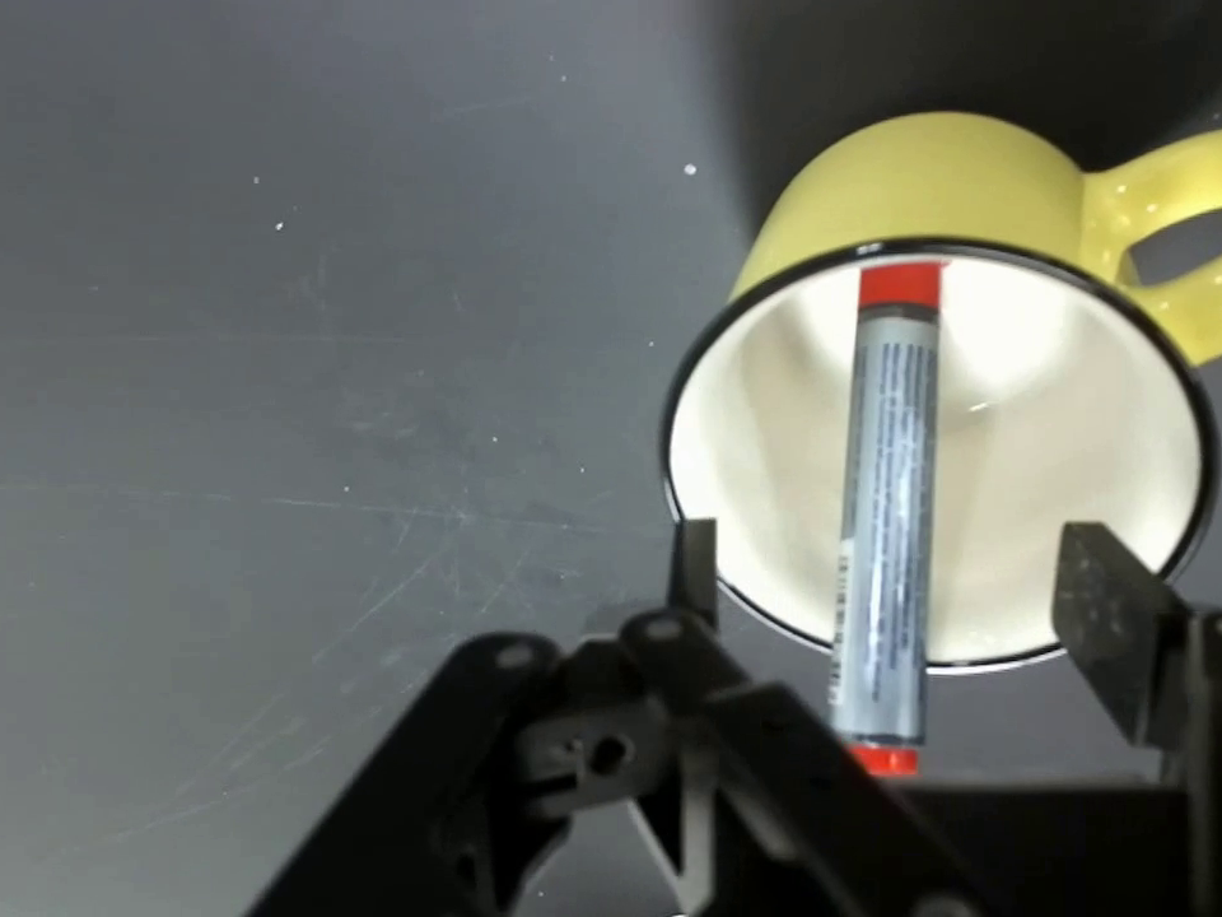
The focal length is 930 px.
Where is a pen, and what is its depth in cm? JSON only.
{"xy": [886, 510], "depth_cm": 17.8}
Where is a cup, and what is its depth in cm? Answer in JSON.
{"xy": [922, 190], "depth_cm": 16.5}
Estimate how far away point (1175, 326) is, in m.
0.157
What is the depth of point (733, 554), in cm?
18.9
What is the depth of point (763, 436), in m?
0.188
